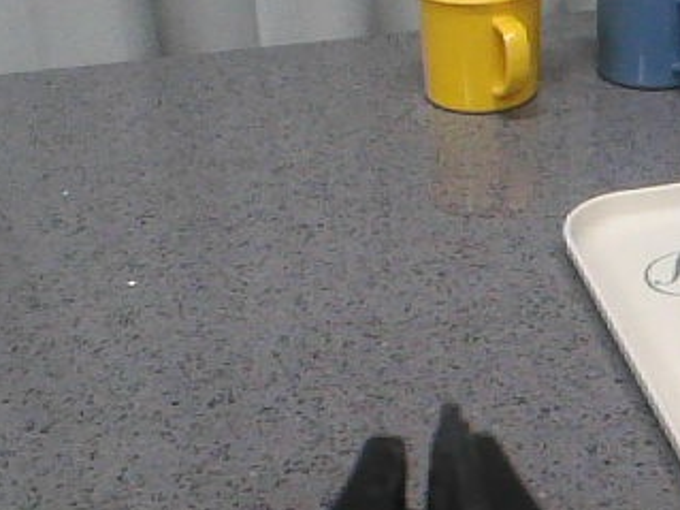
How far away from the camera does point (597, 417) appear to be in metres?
0.357

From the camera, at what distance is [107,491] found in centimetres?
35.4

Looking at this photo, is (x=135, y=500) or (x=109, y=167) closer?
(x=135, y=500)

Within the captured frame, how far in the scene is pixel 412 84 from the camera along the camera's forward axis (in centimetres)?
63.1

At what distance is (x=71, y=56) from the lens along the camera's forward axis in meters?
0.704

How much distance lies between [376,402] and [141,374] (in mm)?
94

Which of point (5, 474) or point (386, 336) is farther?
point (386, 336)

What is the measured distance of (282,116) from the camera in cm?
60.8

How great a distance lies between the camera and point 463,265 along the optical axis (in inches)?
17.71

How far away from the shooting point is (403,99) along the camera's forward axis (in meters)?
0.613

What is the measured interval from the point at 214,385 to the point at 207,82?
311mm

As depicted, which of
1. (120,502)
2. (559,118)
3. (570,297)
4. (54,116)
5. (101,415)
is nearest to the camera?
(120,502)

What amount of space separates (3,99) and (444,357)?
391 mm

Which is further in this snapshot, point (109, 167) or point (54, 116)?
point (54, 116)

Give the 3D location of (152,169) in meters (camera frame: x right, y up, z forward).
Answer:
(-0.098, 0.045, 0.563)

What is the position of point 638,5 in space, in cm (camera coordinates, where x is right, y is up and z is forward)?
(16.5, 13.8, 56.9)

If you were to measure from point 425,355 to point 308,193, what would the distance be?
0.151 metres

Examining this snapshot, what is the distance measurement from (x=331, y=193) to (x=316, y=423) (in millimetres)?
174

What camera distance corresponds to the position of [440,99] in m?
0.597

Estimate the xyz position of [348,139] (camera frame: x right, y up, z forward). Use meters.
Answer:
(0.005, 0.063, 0.575)

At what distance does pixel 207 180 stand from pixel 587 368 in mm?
244

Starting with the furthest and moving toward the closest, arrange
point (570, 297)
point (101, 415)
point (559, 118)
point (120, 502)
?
1. point (559, 118)
2. point (570, 297)
3. point (101, 415)
4. point (120, 502)

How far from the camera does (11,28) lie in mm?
691
